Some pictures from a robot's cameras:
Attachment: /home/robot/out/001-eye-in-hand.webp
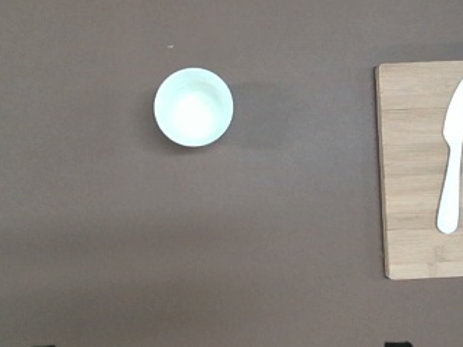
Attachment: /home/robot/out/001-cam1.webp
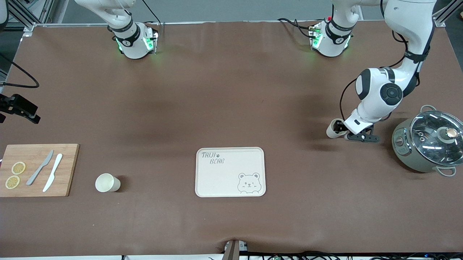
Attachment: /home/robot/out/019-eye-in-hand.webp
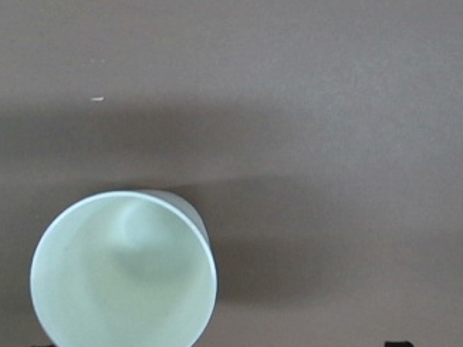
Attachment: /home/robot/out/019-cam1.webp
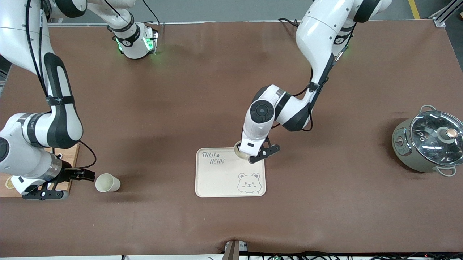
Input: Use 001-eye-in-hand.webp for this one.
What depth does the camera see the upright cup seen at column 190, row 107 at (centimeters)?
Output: Roughly 55.7 cm
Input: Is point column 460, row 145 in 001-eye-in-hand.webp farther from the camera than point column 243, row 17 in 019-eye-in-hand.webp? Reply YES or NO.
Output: YES
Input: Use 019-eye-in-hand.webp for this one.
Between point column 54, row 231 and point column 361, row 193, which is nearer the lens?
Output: Point column 54, row 231
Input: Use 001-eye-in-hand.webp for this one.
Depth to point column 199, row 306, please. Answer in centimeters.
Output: Roughly 61.3 cm
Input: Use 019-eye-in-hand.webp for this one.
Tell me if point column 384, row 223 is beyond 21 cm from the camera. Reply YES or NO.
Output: YES
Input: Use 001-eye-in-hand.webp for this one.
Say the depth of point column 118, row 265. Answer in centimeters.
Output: Roughly 61.5 cm
